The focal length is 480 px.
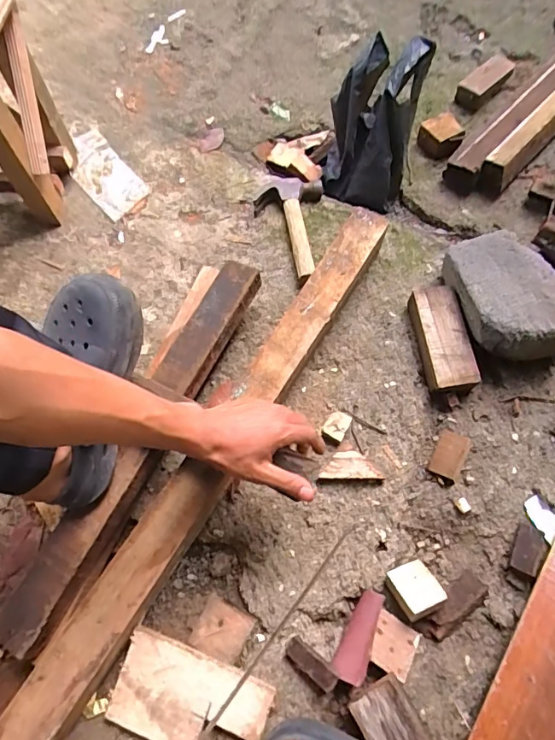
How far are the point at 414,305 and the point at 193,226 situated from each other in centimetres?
41.3

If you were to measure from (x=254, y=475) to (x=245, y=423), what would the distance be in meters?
0.053

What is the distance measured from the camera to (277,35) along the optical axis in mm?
1084

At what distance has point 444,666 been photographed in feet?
1.865

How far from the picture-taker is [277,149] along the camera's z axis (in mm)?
955

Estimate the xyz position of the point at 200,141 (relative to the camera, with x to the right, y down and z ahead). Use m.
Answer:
(-0.153, -0.452, 0.954)

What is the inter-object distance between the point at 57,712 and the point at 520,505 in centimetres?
59.1

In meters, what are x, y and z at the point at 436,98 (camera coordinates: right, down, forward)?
(0.325, -0.553, 0.982)

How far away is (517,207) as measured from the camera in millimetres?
856

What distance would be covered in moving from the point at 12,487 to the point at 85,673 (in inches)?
8.53

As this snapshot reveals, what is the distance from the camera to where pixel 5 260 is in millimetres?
846

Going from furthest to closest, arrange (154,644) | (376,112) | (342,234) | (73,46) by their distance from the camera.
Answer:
(73,46), (376,112), (342,234), (154,644)

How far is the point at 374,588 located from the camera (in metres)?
0.602

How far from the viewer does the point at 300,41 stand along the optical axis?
107.1 cm

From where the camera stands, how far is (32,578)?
0.568m

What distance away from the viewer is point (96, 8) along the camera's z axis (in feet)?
3.887

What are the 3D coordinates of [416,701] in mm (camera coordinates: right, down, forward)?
(160, 382, 556)

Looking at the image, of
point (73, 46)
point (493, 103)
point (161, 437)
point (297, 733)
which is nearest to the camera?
point (161, 437)

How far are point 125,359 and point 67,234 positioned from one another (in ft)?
1.461

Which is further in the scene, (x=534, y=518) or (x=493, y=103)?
(x=493, y=103)

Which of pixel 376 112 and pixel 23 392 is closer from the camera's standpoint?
pixel 23 392

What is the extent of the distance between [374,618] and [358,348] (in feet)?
1.209

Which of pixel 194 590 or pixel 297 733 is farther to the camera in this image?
pixel 194 590
